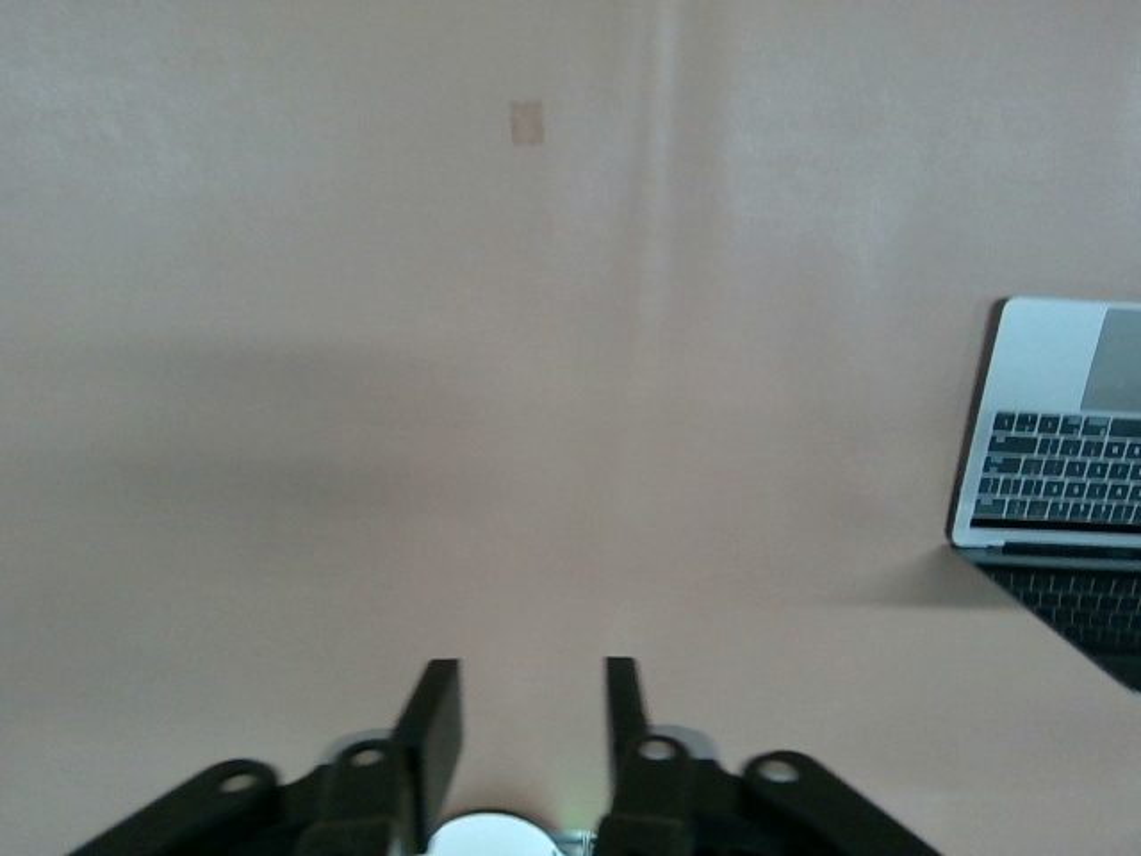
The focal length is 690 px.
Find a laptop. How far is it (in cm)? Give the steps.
Pixel: (1047, 491)
Opposite edges: (1044, 298), (1044, 621)
Size in the image = 621 - 298 = 323 px
True size ≈ 24.7 cm
Depth = focal length * true size / size in the image = 690 * 24.7 / 323 = 52.8 cm
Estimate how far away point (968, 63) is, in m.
0.491
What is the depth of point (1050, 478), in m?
0.577
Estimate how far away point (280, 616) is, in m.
0.595
